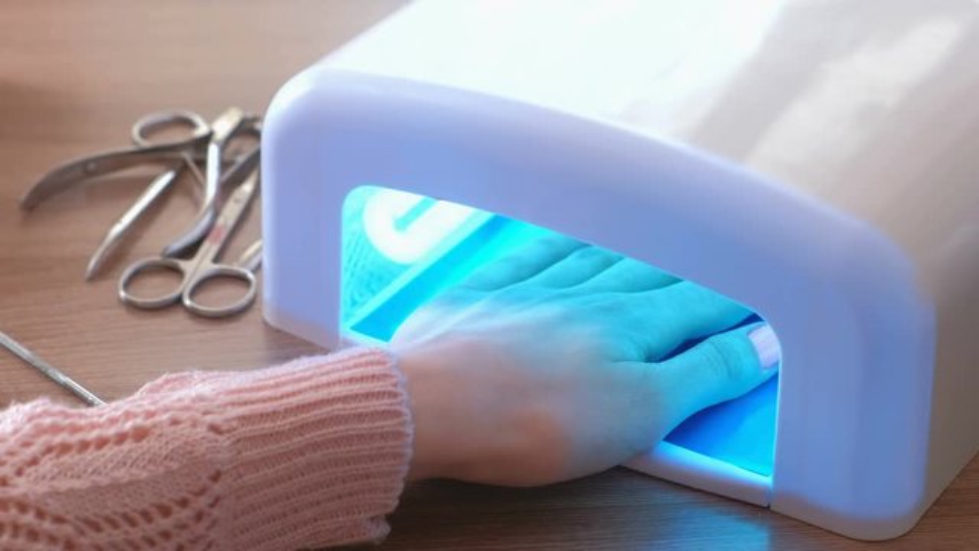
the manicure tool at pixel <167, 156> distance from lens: 1080 mm
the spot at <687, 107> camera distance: 902 mm
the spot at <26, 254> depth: 1024 mm
